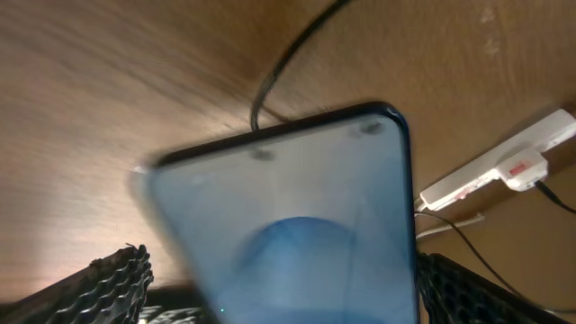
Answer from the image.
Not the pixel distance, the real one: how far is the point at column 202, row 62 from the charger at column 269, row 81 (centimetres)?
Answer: About 4.3 centimetres.
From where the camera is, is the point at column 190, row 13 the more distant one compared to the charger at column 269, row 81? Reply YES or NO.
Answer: NO
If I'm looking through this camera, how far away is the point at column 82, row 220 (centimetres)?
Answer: The camera is 23.3 centimetres from the point at column 82, row 220.
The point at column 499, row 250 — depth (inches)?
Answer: Close to 26.9 inches.
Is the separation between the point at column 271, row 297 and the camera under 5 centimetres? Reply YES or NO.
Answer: NO
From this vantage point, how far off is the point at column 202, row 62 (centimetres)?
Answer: Depth: 15.8 centimetres.
